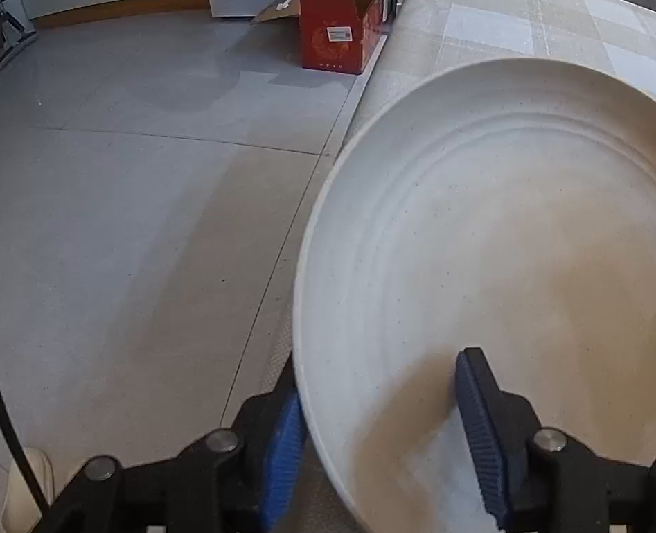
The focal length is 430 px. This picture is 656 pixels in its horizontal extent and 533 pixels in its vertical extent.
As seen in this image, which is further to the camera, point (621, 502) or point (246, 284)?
point (246, 284)

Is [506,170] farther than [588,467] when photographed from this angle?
Yes

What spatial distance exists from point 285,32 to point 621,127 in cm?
123.6

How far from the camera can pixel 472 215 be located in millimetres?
144

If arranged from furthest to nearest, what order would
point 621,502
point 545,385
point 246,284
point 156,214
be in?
point 156,214 → point 246,284 → point 545,385 → point 621,502

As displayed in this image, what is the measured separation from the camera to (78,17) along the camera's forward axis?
4.723 ft

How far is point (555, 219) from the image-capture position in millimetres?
146

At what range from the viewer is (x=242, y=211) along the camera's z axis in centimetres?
79.7

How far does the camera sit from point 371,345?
125 millimetres

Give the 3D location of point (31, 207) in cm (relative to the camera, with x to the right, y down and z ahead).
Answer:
(-74.6, -13.3, 86.2)

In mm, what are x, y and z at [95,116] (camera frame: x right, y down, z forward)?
(-676, -410, 1029)

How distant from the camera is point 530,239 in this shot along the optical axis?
144 mm

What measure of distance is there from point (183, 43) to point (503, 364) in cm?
141.2

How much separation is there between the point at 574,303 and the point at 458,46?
235 millimetres

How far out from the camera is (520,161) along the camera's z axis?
14.9cm

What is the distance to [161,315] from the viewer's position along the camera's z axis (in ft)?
2.278

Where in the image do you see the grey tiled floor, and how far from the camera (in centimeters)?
[115, 177], 88.3 centimeters

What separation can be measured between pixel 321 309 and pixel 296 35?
1242 millimetres
